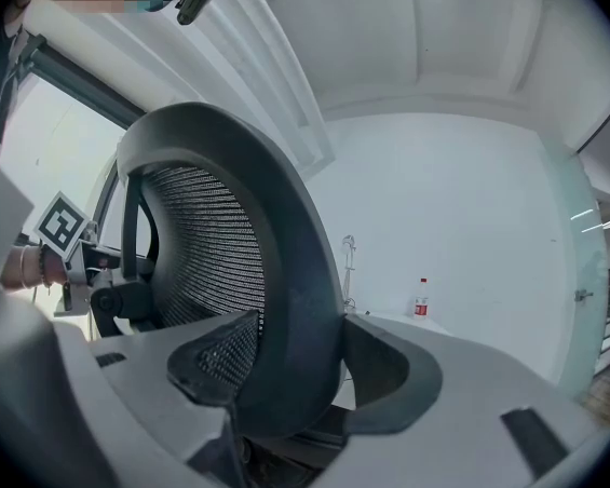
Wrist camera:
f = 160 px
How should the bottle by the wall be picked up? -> Grip its body gently and keep it upright
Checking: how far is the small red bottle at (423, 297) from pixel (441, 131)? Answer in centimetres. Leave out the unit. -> 127.2
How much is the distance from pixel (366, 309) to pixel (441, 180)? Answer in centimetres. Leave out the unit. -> 97.7
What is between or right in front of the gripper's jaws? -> A dark office chair part
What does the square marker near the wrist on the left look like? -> It is a white square with a black, blocky pattern like a printed tracking code.
